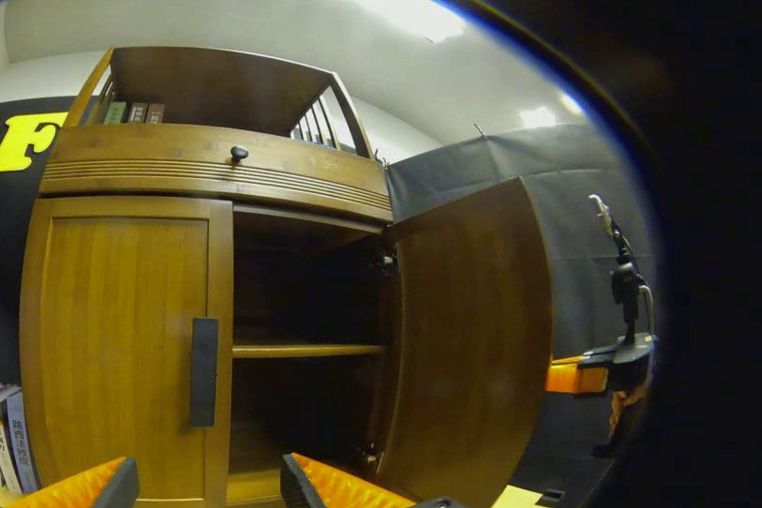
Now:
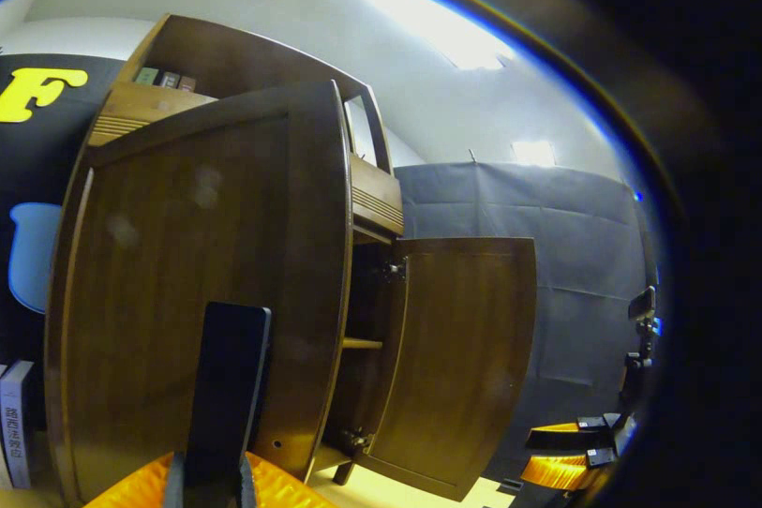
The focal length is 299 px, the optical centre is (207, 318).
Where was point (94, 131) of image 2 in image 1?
[44, 178]
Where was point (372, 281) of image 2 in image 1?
[371, 279]
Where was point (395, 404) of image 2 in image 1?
[403, 415]
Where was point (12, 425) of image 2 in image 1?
[19, 436]
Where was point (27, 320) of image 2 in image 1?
hidden
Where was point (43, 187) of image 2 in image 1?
hidden
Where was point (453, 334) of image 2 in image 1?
[462, 325]
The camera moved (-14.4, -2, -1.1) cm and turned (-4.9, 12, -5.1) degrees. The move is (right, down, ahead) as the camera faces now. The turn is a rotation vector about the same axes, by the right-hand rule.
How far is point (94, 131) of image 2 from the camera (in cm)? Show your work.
Match in image 1: (44, 178)
Lens distortion: too large to triangulate
Depth ≈ 28.4 cm
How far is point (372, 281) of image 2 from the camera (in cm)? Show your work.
Match in image 1: (371, 279)
Lens distortion: too large to triangulate
Depth ≈ 54.6 cm
